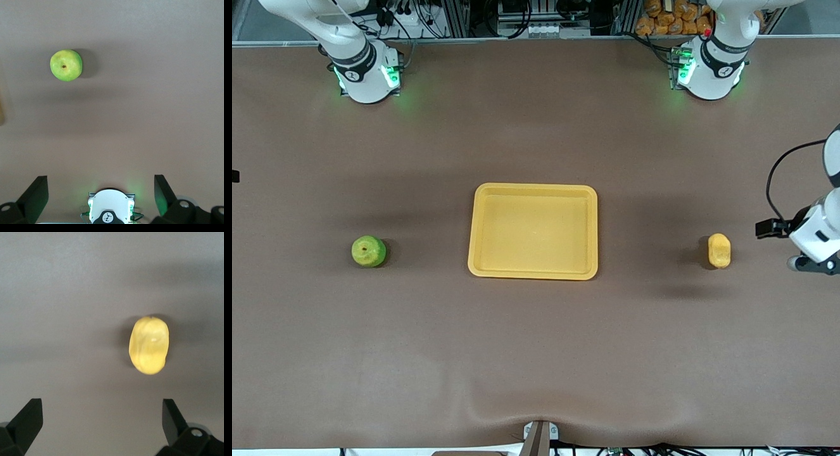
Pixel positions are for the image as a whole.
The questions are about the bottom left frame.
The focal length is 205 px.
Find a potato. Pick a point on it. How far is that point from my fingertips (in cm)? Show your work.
Where the fingertips would meet: at (102, 412), depth ~ 16.4 cm
Potato: at (148, 344), depth ~ 28.8 cm
Ahead = object depth - fingertip depth = 28.8 - 16.4 = 12.4 cm
Right of the fingertips ~ 5.7 cm
Down from the fingertips ~ -4.9 cm
Distance = sqrt(ahead**2 + right**2 + down**2) = sqrt(12.4**2 + 5.7**2 + (-4.9)**2) = 14.5 cm
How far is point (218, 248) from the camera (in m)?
0.290
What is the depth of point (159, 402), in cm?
37.3
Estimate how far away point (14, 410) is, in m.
0.397
